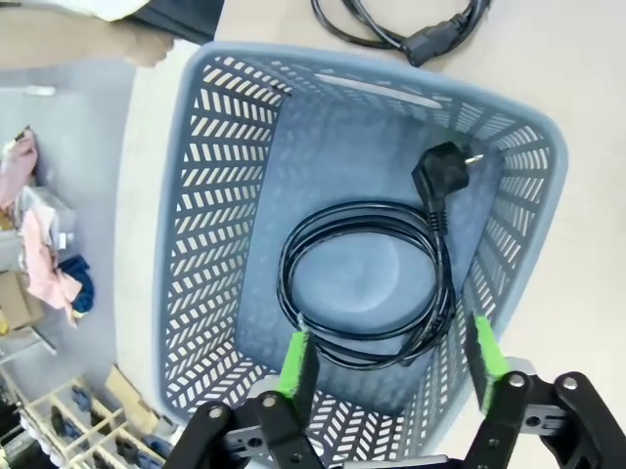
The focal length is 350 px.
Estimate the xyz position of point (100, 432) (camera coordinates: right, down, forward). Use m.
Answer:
(-1.595, 1.435, 2.027)

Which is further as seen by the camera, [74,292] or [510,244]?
[74,292]

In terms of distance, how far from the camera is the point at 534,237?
0.148 metres

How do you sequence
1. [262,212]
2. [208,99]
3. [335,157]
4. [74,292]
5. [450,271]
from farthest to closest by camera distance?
[74,292] > [262,212] > [335,157] > [450,271] > [208,99]

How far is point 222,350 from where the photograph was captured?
0.362 metres

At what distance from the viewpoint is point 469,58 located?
0.244m

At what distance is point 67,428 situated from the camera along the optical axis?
6.343ft

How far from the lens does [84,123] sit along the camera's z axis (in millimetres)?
1651

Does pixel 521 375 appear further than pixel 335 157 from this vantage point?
No

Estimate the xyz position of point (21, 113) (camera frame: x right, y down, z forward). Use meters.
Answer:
(-2.272, -0.982, 1.936)

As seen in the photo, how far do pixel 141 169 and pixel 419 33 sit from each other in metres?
1.614

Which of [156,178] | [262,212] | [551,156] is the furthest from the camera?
[156,178]

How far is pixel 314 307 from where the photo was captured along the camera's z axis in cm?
33.8

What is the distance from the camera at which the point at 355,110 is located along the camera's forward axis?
283 millimetres

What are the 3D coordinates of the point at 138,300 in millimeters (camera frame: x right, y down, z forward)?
(-957, 328, 1755)

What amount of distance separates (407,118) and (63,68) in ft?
7.886

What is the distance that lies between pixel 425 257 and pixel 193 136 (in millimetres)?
207

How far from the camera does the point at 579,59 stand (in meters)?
0.206

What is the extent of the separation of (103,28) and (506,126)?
441mm

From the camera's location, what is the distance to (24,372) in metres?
2.919

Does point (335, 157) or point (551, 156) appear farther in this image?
point (335, 157)

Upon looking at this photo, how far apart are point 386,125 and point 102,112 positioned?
1861 millimetres

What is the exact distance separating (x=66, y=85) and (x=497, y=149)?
2388 millimetres
